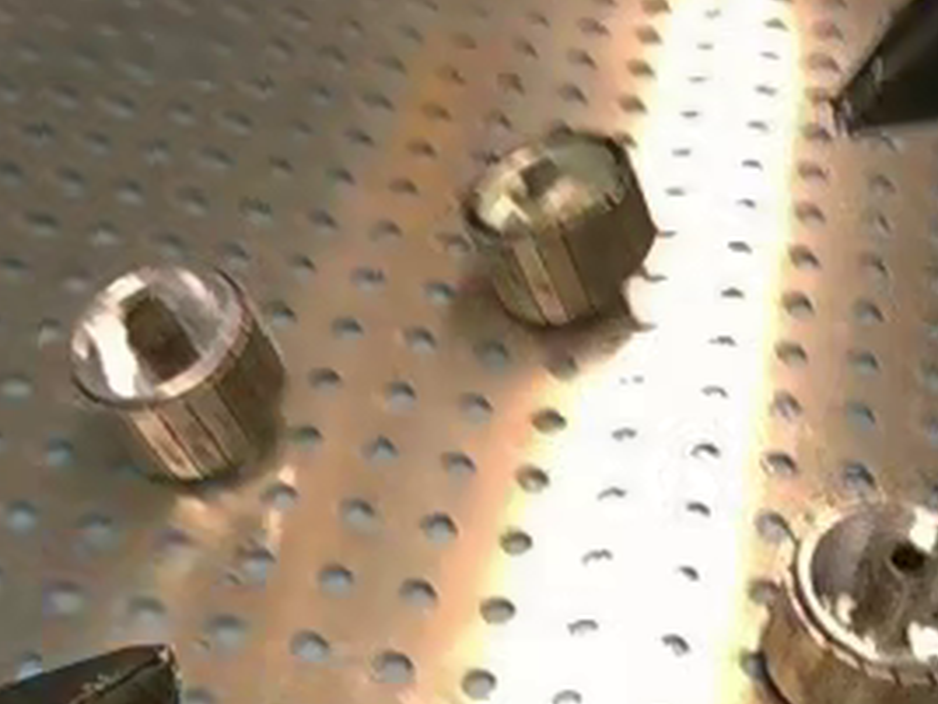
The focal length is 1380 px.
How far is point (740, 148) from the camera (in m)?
0.31
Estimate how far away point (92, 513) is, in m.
0.25
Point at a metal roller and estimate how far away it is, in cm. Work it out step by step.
Position in the image: (176, 359)
Opposite edges: (123, 274), (236, 468)
Span in pixels = √((236 − 123)² + (468 − 274)²) = 225 px
Real span ≈ 4.4 cm
Distance = focal length × real span / span in pixels = 1380 × 4.4 / 225 = 27.0 cm
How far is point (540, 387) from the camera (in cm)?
26.5
